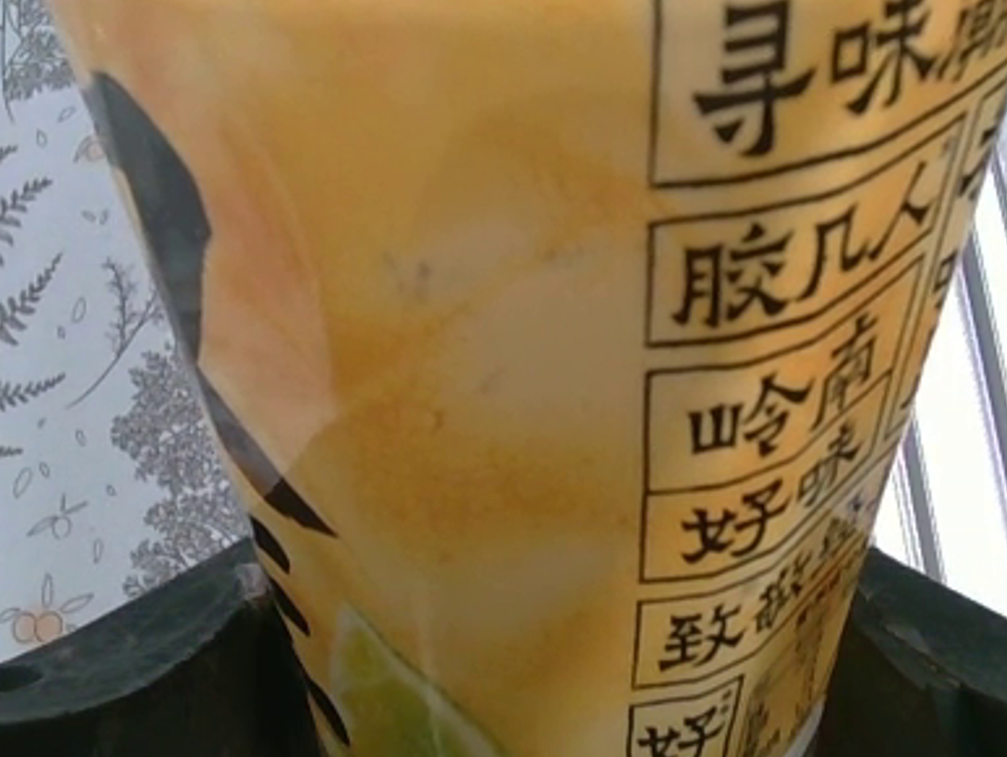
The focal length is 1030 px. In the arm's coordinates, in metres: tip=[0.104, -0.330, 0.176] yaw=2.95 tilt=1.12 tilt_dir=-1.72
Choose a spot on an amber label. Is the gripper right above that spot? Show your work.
Amber label: at (828, 387)
Spot straight below the gripper: (564, 491)
Offset right in the image ≈ 0.025 m
Offset up in the image ≈ -0.005 m, ignoring height (the point only appears above the landing spot because of the viewpoint)
Image right, in the arm's axes = (cos(yaw), sin(yaw)) = (cos(2.95), sin(2.95)) = (-0.982, 0.190)
Image up, in the arm's axes = (-sin(yaw), cos(yaw)) = (-0.190, -0.982)
Move = offset right · image right + offset up · image up = 0.025 · (-0.982, 0.190) + (-0.005) · (-0.190, -0.982) = (-0.024, 0.010) m
New position = tip + move = (0.104, -0.330) + (-0.024, 0.010) = (0.080, -0.320) m
Length of the move = √((-0.024)² + 0.010²) = 0.026 m
Lined up (within 0.02 m)? 0.026 ≥ 0.02, so no
